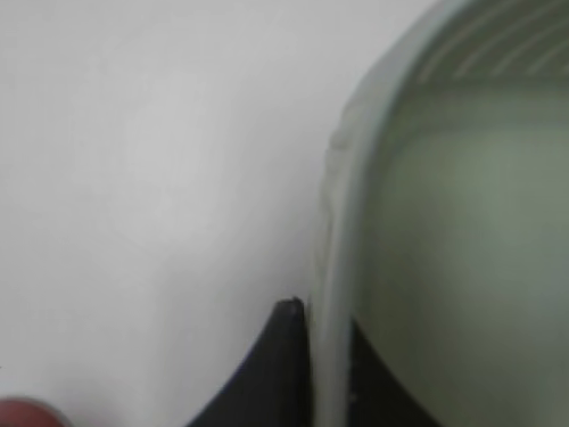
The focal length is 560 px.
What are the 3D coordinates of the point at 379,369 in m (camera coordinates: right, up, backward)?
(0.015, -0.025, -0.090)

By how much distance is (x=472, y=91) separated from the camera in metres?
0.187

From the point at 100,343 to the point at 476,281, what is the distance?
148 millimetres

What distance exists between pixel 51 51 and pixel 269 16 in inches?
3.48

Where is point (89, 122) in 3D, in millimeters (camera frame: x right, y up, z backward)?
(-79, 37, -228)

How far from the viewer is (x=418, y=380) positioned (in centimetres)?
18.9

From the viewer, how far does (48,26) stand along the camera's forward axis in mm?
226

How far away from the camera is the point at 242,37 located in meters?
0.227

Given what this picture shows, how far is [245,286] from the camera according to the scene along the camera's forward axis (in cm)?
23.6

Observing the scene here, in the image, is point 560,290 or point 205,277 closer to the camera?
point 560,290

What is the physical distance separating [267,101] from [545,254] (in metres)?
0.119

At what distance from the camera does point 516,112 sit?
0.187 meters

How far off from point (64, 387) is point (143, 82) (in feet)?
0.416

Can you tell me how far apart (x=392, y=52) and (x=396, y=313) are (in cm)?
10.2

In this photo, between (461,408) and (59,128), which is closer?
(461,408)

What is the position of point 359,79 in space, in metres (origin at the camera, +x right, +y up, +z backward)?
(0.031, 0.056, -0.231)

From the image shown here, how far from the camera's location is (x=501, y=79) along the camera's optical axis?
7.37 inches

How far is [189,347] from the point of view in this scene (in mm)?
236

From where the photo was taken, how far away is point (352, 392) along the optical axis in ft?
0.274

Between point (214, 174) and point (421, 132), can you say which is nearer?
point (421, 132)
